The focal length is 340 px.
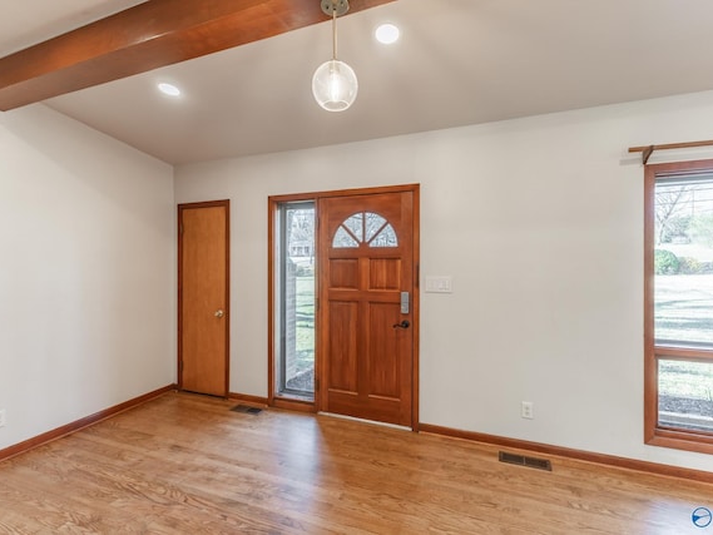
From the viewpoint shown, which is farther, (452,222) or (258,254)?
(258,254)

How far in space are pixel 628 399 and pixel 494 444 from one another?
98cm

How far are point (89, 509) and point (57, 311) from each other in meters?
1.67

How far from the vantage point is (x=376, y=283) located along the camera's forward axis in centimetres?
303

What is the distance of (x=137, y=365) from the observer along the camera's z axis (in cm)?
359

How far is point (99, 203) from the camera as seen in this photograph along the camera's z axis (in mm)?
3258

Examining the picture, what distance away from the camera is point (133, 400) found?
11.6 ft

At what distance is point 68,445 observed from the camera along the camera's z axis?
9.11ft

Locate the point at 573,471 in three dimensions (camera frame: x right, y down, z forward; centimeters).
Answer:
(148, 139, 227)

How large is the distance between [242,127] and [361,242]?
1.43m

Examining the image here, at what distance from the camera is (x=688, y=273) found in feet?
7.30

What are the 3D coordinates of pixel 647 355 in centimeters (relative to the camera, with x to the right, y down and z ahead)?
(199, 60, 226)

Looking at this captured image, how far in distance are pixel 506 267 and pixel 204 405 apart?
10.4 ft

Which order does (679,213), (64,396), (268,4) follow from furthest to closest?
(64,396) → (679,213) → (268,4)

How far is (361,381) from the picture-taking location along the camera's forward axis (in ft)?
10.1

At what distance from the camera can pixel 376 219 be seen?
119 inches

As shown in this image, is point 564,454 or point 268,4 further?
point 564,454

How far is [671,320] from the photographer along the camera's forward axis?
7.43 feet

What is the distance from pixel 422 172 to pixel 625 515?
2591 mm

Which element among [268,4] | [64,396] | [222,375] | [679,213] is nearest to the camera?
[268,4]

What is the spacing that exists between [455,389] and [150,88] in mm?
3277

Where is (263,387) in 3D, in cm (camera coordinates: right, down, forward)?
(-93, 121, 348)

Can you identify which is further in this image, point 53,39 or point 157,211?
point 157,211
